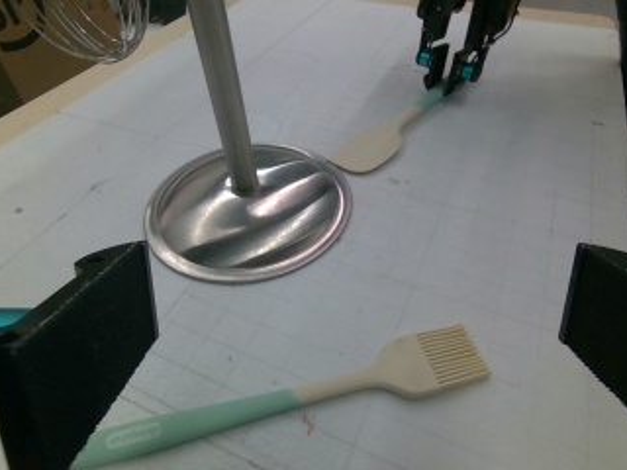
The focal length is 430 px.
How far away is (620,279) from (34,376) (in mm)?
99

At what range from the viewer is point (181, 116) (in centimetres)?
40.2

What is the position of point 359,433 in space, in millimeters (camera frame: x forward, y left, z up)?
(193, -21, -91)

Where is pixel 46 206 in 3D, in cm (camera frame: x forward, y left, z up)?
(31.7, 20.1, 2.1)

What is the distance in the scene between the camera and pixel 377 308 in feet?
0.790

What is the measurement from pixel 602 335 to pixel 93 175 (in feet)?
1.172

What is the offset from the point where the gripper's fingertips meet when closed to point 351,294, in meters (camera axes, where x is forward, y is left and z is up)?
(0.136, -0.012, -0.029)

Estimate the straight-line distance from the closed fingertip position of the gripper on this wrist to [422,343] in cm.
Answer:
12.4

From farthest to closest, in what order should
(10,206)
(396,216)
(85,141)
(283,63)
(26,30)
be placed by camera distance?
(26,30) > (283,63) > (85,141) > (10,206) > (396,216)

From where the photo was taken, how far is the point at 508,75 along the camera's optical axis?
17.03 inches

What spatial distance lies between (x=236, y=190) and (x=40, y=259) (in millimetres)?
136

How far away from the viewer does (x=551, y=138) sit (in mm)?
352

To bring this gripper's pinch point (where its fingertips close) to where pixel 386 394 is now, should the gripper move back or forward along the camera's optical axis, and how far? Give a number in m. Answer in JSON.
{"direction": "forward", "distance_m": 0.093}

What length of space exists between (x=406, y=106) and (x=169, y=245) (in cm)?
25.1

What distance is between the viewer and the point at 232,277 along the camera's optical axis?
0.842ft

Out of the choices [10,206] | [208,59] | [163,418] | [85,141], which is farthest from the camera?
[85,141]

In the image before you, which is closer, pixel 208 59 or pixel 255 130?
pixel 208 59

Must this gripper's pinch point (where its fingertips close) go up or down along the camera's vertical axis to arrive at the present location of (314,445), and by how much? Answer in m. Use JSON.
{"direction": "down", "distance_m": 0.089}

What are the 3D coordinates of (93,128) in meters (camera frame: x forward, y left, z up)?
(0.393, 0.205, 0.100)

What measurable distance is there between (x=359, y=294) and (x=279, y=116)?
0.703 ft

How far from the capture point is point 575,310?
3.59 inches

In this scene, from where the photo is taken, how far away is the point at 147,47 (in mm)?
532

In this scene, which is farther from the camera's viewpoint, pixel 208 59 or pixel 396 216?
pixel 396 216

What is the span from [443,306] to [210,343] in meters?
0.131

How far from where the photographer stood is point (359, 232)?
28.4 centimetres

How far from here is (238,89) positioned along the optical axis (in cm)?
24.6

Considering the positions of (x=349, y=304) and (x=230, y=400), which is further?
(x=349, y=304)
